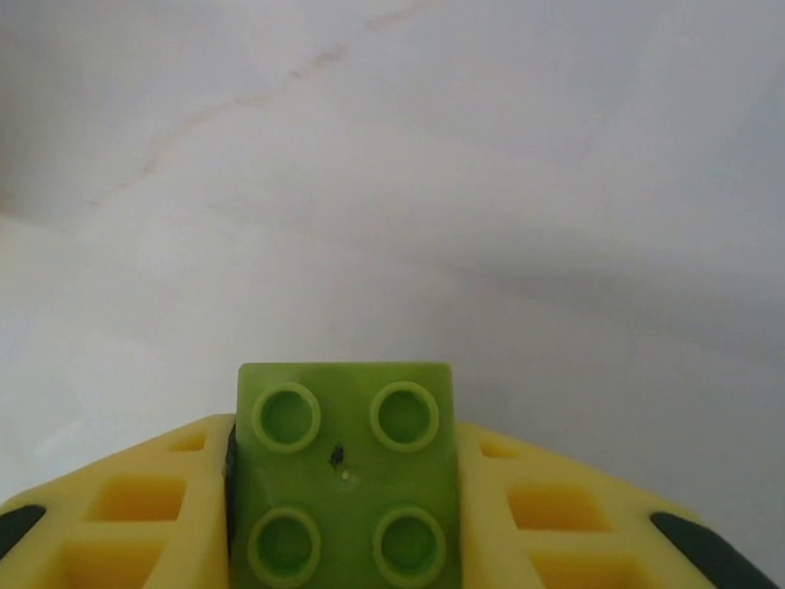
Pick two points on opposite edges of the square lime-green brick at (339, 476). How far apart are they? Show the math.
Real span: about 2.9 cm
Edge pixels: (236, 476), (456, 476)
Span in the image = 456 - 236 = 220 px
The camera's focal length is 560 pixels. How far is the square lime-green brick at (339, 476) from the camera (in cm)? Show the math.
Distance = focal length * real span / span in the image = 560 * 2.9 / 220 = 7.4 cm
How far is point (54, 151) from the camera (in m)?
0.17
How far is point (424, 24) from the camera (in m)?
0.16
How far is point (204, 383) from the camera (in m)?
0.14
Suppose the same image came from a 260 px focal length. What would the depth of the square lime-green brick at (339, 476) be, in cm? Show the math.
Distance = focal length * real span / span in the image = 260 * 2.9 / 220 = 3.4 cm
